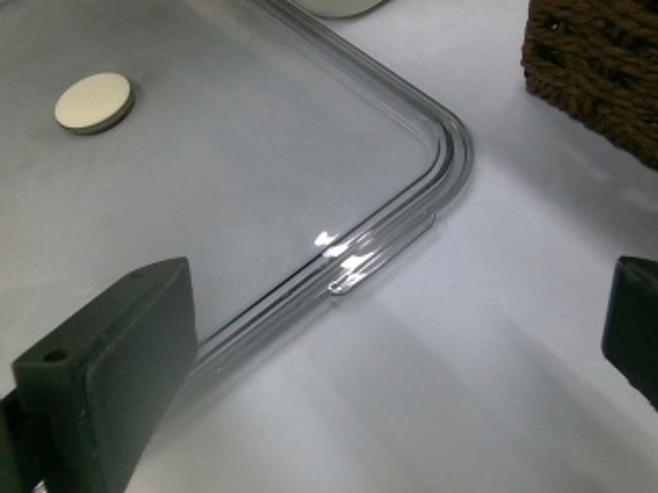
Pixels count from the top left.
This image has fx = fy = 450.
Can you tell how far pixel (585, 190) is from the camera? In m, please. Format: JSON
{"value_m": 0.140}
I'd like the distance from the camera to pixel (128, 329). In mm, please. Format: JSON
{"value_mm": 68}
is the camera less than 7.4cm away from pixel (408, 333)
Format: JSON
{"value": false}
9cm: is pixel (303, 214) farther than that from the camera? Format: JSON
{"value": true}
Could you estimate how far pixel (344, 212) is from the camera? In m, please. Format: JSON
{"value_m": 0.153}
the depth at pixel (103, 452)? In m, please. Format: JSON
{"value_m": 0.062}
